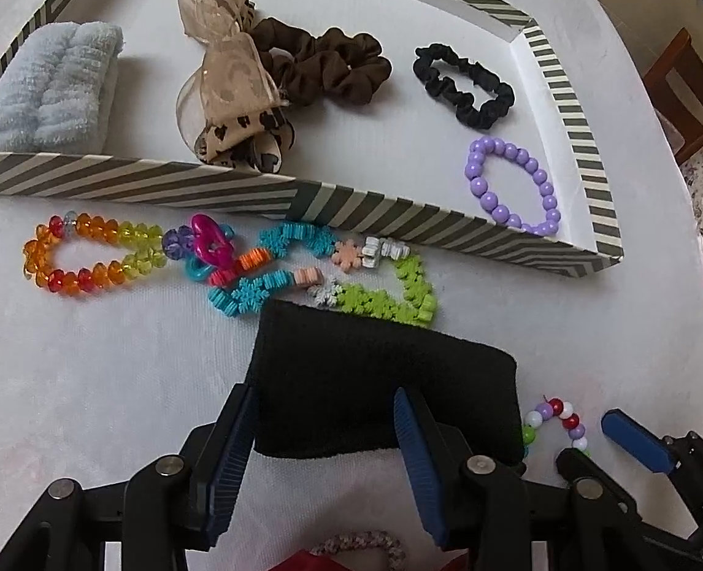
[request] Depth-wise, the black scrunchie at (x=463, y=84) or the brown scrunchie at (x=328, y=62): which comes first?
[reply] the brown scrunchie
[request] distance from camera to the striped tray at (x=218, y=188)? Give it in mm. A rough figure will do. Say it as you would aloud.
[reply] one hundred nineteen millimetres
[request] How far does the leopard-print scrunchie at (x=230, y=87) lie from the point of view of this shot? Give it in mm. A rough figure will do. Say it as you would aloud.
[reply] one hundred nineteen millimetres
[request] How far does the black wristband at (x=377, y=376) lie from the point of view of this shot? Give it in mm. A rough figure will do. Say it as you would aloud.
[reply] one hundred twenty-one millimetres
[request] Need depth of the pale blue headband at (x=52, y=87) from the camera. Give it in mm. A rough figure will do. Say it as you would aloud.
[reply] ninety-two millimetres
